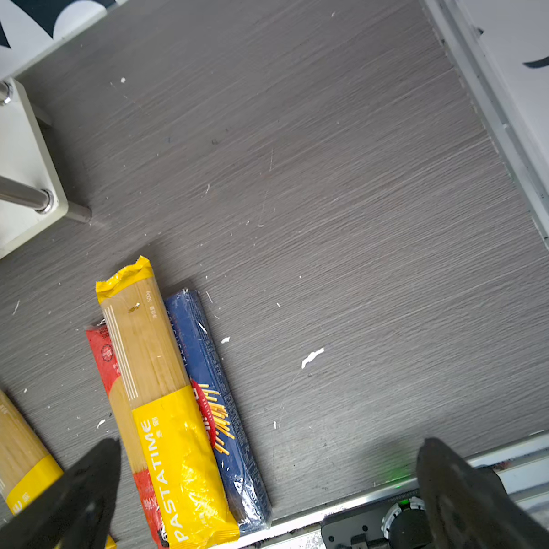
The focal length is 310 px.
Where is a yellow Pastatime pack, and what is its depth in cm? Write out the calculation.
Pixel: (183, 470)
Opposite edges: (152, 482), (215, 462)
Span in pixels = sqrt((215 - 152)**2 + (482 - 462)**2) = 66 px
Physical span ~ 7.7 cm
Depth = focal length * physical span / span in pixels = 310 * 7.7 / 66 = 36.2 cm
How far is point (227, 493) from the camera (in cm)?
35.5
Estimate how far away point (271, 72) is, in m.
0.414
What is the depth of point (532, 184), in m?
0.343
